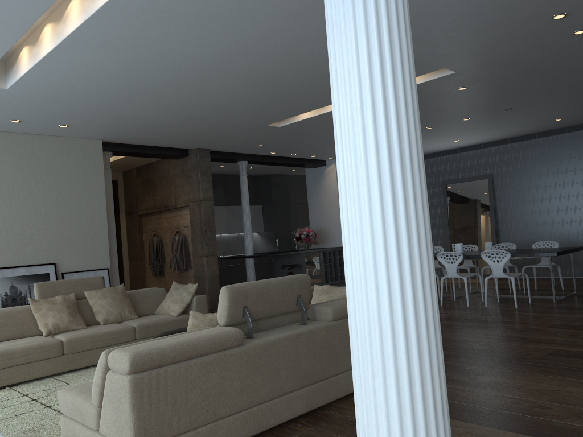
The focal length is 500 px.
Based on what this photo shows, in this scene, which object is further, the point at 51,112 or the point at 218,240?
the point at 218,240

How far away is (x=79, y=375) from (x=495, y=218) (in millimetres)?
8988

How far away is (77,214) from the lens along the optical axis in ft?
24.8

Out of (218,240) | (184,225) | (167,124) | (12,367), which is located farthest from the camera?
(218,240)

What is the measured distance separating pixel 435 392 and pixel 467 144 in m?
11.1

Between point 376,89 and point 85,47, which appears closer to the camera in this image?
point 376,89

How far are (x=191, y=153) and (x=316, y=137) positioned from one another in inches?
92.0

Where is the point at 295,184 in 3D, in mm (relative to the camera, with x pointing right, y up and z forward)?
(104, 948, 14132)

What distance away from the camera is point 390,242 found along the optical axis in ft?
2.99

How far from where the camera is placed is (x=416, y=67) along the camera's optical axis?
5.62 metres

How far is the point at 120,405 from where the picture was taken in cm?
259

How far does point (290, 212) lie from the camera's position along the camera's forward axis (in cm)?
1390

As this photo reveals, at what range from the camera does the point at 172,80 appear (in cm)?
539

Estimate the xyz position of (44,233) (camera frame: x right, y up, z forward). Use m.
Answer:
(-3.52, -0.21, 7.20)

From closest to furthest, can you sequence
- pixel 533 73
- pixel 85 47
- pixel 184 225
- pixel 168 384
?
pixel 168 384, pixel 85 47, pixel 533 73, pixel 184 225

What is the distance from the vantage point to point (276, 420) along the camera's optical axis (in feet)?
10.4

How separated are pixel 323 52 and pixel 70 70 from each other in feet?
8.04

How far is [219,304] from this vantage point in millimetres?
3252

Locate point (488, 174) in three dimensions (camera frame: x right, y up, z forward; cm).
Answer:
(435, 97, 1113)

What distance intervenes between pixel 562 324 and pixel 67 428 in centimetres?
519

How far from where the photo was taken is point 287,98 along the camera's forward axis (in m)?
6.41

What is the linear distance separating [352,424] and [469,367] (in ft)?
5.07

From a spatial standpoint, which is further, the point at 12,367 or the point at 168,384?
the point at 12,367
